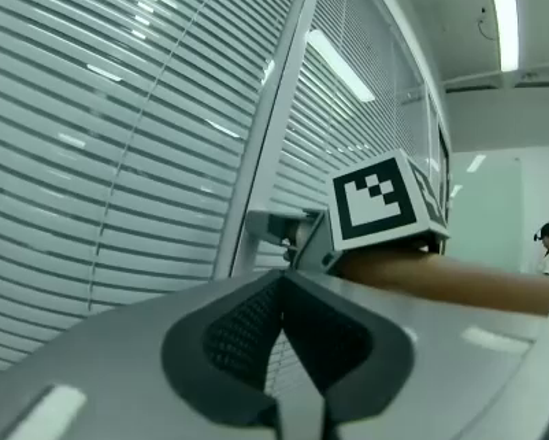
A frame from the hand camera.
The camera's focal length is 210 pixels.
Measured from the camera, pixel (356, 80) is 48 centimeters away.
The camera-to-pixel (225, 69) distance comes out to 25 centimeters.
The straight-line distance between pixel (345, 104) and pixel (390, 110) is 35 centimeters.
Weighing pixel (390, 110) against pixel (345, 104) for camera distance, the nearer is pixel (345, 104).
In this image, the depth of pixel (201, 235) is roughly 27 centimeters.
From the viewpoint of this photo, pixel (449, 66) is 162 centimeters away.
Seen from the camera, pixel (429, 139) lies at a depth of 97 centimeters.
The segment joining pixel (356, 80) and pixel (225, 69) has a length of 43 centimeters.
